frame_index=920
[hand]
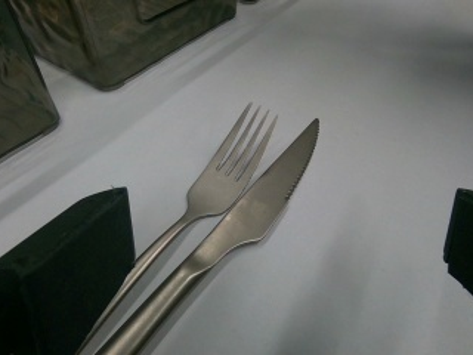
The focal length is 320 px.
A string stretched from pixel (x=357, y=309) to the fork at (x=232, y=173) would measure 0.088m.
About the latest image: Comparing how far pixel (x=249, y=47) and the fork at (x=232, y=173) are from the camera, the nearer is the fork at (x=232, y=173).
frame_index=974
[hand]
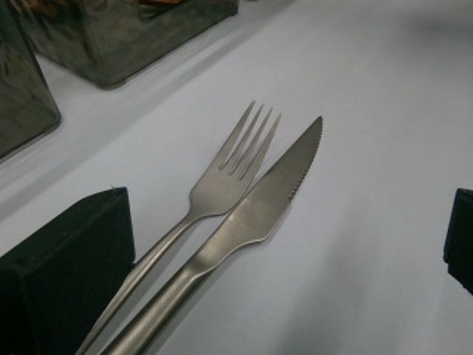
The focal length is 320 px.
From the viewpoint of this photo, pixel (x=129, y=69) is 0.208m away.
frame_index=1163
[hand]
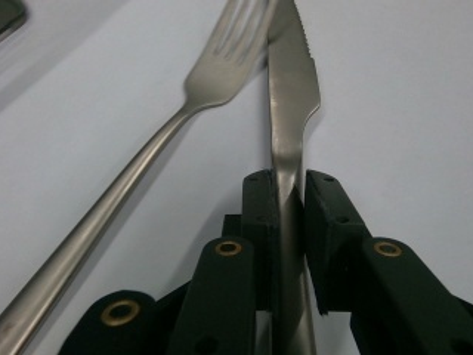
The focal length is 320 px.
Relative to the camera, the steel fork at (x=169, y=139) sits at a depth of 0.129m.
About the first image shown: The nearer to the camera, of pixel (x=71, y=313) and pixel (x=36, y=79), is pixel (x=71, y=313).
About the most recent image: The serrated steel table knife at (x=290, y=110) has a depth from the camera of 0.121m.
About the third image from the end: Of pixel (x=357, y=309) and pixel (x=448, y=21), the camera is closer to pixel (x=357, y=309).
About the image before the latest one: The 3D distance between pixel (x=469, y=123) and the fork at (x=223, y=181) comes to 0.176m.
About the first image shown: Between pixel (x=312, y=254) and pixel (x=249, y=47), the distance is 0.181m.
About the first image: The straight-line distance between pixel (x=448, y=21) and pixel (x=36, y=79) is 0.373m.
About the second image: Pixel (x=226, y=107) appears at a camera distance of 0.206m.
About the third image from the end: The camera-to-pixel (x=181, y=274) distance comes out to 0.135m.
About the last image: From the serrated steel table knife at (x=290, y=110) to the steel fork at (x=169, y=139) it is 0.049m.
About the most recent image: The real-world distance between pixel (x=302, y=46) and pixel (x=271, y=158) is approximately 0.066m.
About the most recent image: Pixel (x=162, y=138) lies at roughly 0.129m from the camera.
